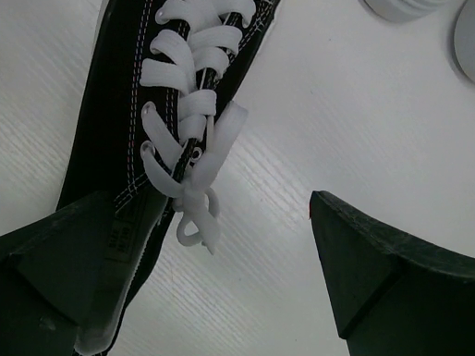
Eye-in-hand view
- Does aligning the hand with the black sneaker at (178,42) involve moving right?
(a) No
(b) Yes
- (a) No
- What's the forward offset of the black sneaker from the fingertips along the tool axis?
(a) 0.170 m
(b) 0.030 m
(c) 0.096 m
(d) 0.054 m
- (d) 0.054 m
